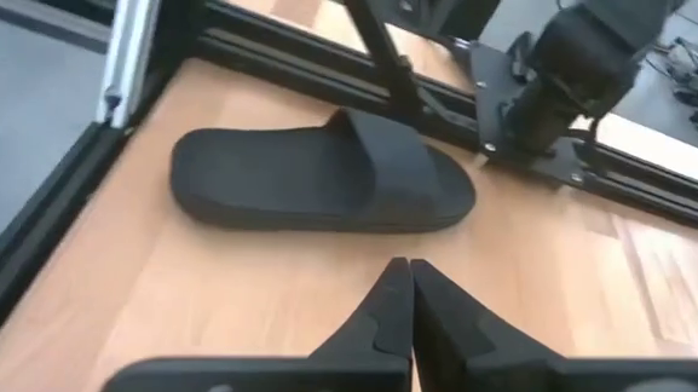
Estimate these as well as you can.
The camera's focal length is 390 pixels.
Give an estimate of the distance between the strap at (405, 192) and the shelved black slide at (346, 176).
45 mm.
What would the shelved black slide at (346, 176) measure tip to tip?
227 mm.
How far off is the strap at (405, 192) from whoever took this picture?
285 mm.
